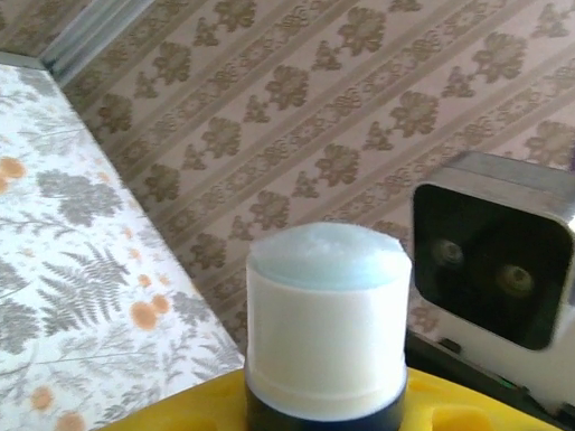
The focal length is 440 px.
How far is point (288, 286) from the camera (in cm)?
5.8
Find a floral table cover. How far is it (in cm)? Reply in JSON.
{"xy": [79, 322], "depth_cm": 48.7}
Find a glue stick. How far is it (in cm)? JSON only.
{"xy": [328, 283], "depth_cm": 5.7}
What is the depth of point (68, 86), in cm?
74.4
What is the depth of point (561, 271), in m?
0.100
